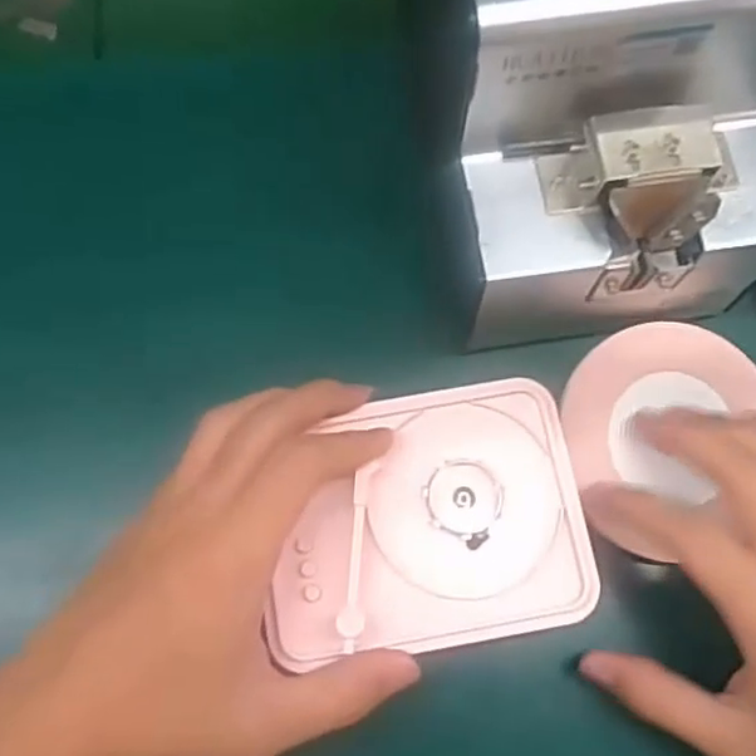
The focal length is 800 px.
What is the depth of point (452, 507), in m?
0.30
